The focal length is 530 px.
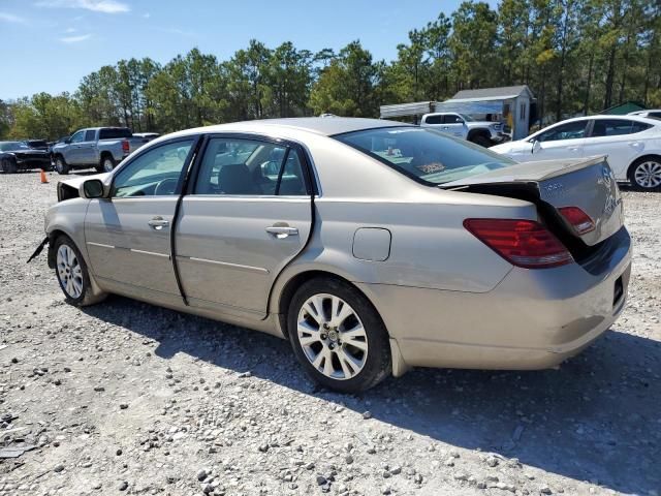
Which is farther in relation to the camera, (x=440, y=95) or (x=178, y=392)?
(x=440, y=95)

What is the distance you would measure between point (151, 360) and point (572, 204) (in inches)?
115

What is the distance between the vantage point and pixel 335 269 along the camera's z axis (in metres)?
2.85

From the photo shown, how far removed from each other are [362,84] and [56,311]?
156ft

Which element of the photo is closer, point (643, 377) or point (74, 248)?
point (643, 377)

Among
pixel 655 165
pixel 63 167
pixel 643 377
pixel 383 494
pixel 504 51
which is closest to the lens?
pixel 383 494

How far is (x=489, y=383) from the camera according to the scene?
10.4ft

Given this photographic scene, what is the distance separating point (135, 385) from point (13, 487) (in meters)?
0.97

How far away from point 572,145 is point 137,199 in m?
8.91

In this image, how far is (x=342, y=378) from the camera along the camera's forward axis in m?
3.07

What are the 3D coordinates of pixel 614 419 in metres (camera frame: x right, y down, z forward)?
(1.47, 0.89, 2.75)

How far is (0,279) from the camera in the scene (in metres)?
5.99

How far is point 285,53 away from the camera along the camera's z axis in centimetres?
6253

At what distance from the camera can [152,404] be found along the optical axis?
10.4 feet

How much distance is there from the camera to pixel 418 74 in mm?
50031

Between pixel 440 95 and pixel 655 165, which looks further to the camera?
pixel 440 95

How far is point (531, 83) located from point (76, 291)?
179 feet

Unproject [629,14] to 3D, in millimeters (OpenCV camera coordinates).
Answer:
(23853, -18580, 42281)

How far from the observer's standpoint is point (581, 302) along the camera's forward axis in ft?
8.16

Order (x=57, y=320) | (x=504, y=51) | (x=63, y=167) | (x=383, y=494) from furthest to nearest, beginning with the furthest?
(x=504, y=51) → (x=63, y=167) → (x=57, y=320) → (x=383, y=494)

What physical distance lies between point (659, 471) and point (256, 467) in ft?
5.97

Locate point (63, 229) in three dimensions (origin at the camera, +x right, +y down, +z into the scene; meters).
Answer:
(-2.37, -0.16, 4.70)

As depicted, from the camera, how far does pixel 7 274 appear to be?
6199 millimetres
